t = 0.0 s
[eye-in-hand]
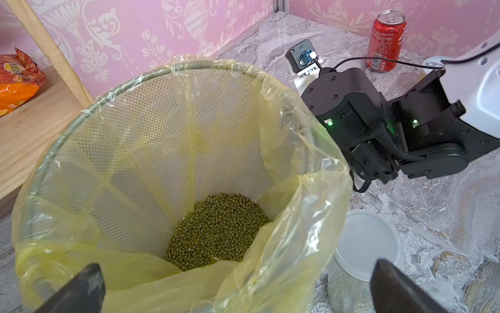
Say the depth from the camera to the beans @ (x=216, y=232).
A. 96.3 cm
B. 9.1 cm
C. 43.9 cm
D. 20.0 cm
C

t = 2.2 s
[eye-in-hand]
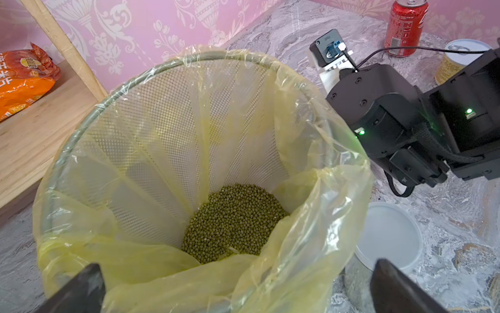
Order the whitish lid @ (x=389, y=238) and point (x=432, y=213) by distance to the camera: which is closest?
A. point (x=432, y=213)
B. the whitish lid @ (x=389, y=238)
B

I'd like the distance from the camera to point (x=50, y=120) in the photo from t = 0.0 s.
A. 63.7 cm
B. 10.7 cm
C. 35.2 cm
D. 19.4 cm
C

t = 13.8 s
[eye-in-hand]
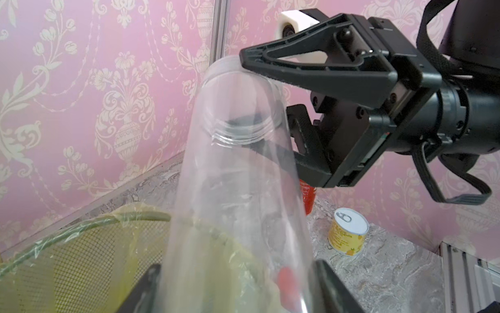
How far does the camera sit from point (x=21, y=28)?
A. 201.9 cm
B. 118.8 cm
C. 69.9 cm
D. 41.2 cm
D

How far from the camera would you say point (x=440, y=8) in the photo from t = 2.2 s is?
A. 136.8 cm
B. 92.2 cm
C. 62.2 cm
C

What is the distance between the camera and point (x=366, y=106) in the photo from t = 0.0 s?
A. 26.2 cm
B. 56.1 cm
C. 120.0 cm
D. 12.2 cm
A

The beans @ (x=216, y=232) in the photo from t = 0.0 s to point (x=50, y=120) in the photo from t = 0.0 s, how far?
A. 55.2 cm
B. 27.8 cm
B

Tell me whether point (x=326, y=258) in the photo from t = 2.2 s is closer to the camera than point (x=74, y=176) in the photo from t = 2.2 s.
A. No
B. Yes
B

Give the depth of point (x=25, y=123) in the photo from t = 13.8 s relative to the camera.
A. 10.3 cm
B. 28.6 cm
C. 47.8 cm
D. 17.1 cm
C

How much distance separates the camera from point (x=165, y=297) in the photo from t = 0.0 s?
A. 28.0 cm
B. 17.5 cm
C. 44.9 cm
B

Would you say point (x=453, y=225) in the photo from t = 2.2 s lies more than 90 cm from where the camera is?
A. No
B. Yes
A

